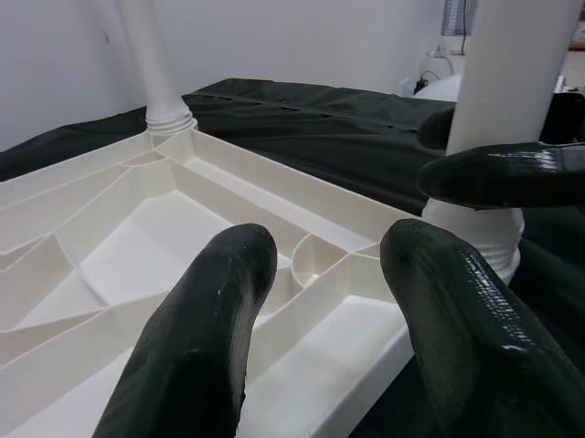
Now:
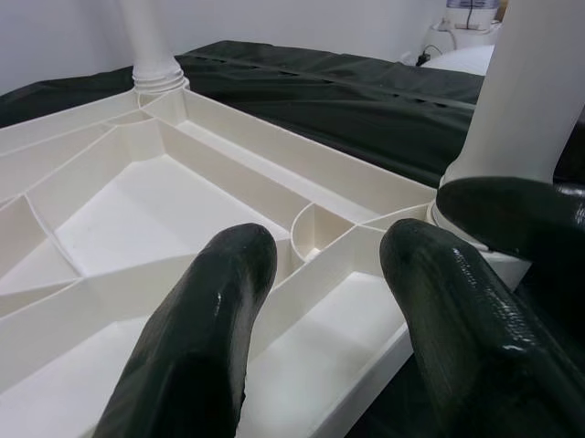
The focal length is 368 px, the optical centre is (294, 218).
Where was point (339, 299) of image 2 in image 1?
[336, 321]
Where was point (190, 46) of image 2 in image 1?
[199, 86]
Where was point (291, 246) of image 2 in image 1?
[291, 274]
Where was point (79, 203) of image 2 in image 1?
[100, 238]
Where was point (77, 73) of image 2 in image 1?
[95, 116]
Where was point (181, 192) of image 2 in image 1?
[192, 225]
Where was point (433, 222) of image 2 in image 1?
hidden
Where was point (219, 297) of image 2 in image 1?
on the gripper
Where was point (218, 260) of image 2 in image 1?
on the gripper
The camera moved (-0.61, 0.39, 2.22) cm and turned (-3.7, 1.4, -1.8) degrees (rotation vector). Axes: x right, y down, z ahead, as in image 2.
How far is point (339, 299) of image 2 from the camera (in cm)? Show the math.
Same point in image 1: (336, 321)
Lens distortion: small
Without the rotation = (336, 321) rotated by (3.7, -1.4, 1.8) degrees = (323, 297)
Disparity in x = 323 - 339 = -16 px
Pixels from centre = 323 - 294 = 29 px
Depth = (focal length × move right - pixels from centre × move ahead) / disparity = (368 × (-0.61) - 29 × 2.22) / (-16) = (-224.48 - 64.38) / (-16) = -288.86 / (-16) = 18.1 cm
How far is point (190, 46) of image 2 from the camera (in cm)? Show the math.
Same point in image 1: (199, 86)
Lens distortion: small
Without the rotation = (199, 86) rotated by (3.7, -1.4, 1.8) degrees = (191, 54)
Disparity in y = 54 - 46 = 8 px, too small to triangulate
Depth ≈ 55.4 cm
